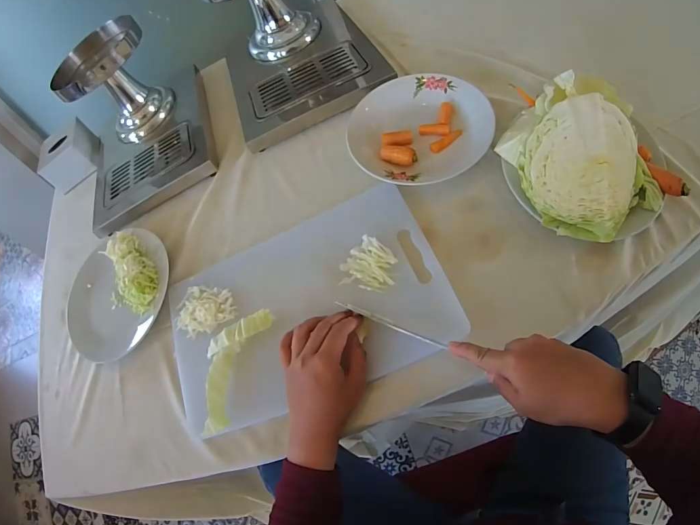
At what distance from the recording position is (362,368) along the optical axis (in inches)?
16.66

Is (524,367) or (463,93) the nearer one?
(524,367)

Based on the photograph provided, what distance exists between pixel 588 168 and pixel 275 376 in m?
0.411

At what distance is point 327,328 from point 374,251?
11.2cm

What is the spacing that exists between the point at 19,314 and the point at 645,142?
8.709 feet

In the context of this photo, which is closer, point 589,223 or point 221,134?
point 589,223

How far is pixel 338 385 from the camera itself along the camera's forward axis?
15.93 inches

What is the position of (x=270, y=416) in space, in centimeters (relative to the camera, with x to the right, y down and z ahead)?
(-8.9, 18.0, 45.6)

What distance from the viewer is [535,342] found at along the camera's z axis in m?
0.323

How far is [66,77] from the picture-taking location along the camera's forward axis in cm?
61.7

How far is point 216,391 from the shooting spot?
0.452 m

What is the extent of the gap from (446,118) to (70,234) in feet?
2.498

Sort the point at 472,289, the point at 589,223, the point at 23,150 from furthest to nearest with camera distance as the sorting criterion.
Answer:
the point at 23,150 → the point at 472,289 → the point at 589,223

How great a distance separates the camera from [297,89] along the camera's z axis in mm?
636

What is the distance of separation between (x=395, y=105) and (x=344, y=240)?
22.2 cm

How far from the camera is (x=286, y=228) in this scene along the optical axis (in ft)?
1.862

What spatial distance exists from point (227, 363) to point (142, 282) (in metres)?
0.196

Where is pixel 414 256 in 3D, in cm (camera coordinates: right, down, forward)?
(7.5, -0.6, 48.4)

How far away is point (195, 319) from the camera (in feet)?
1.660

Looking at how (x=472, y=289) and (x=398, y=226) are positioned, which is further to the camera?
(x=398, y=226)

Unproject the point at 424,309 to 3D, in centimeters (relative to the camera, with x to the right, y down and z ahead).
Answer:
(8.2, 5.2, 45.2)

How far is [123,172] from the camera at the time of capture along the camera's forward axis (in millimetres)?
672

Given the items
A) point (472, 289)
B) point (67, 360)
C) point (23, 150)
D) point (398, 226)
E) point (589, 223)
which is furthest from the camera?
point (23, 150)
